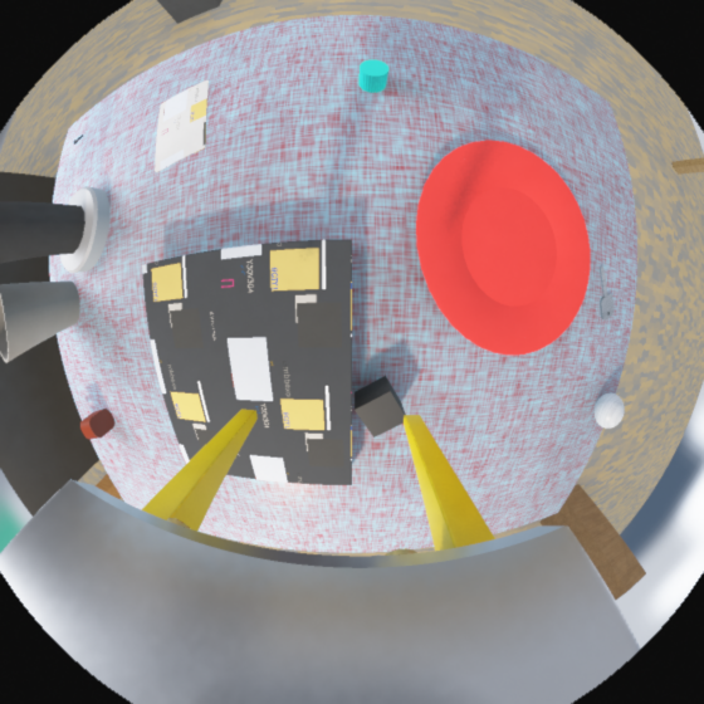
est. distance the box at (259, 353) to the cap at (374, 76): 20.9 cm
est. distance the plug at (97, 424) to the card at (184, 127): 31.2 cm
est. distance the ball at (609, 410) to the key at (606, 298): 11.7 cm
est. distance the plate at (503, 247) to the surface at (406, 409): 14.5 cm
